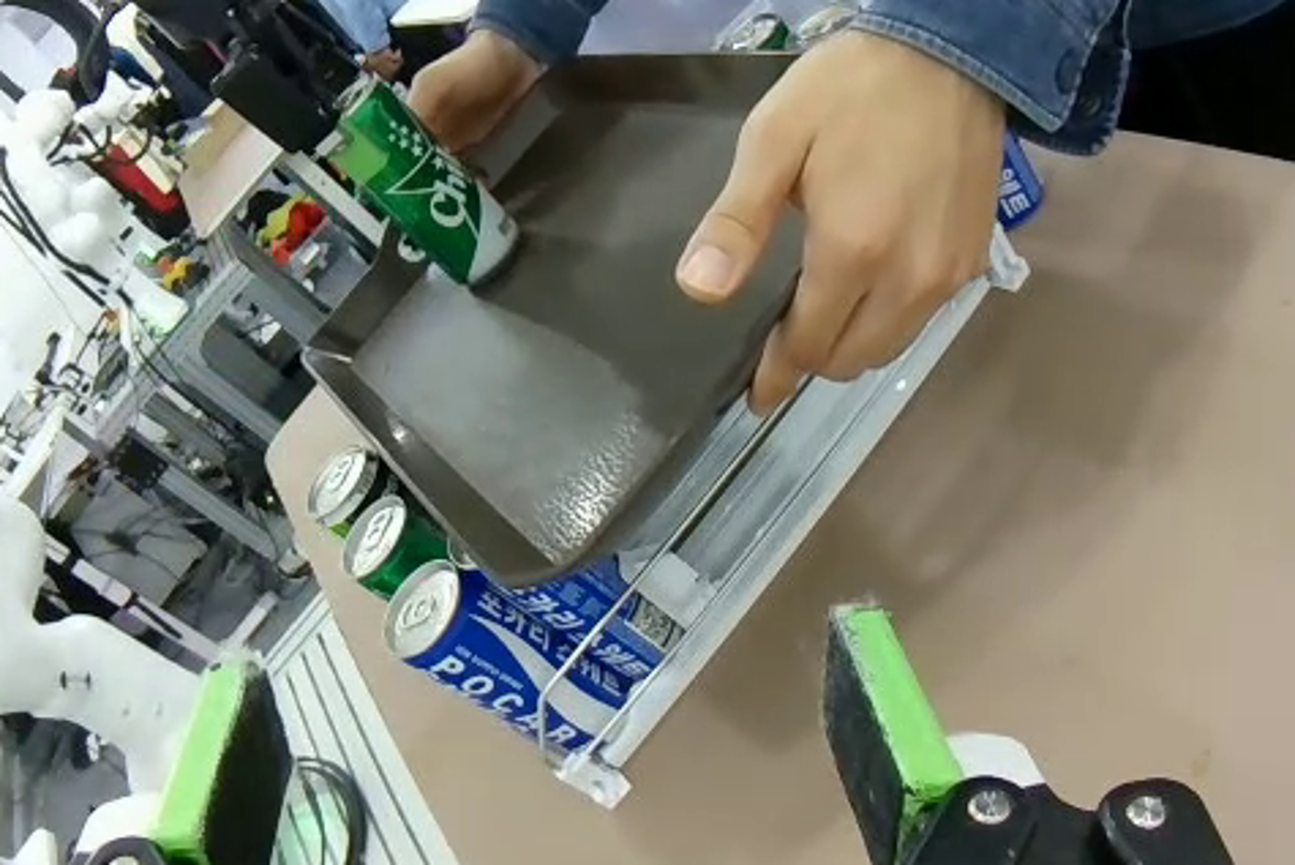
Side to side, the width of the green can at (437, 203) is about 5 centimeters.
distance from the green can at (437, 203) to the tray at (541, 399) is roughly 14 centimeters
